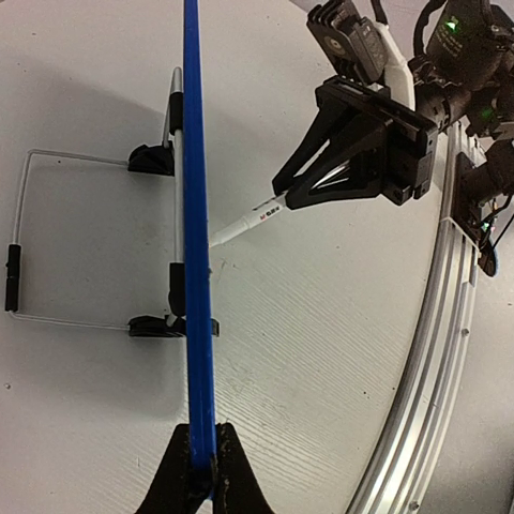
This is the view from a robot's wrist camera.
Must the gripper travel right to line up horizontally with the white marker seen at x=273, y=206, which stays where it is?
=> Yes
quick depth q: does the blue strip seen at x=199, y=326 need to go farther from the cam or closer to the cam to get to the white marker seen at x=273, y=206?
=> Farther
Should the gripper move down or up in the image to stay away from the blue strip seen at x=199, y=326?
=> Down
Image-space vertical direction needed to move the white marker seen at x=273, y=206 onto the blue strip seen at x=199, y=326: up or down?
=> Down
